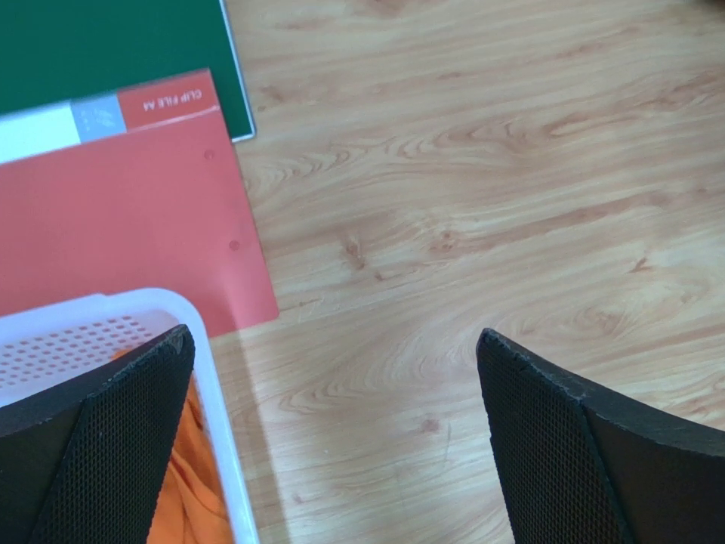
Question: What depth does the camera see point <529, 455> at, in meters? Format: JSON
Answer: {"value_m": 0.109}

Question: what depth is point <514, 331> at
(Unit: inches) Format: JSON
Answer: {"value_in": 18.4}

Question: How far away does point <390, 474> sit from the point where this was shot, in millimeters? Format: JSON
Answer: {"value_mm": 427}

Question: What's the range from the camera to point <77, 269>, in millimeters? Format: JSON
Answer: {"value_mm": 419}

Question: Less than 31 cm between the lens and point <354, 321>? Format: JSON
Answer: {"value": false}

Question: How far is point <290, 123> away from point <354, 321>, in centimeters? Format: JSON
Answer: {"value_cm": 20.5}

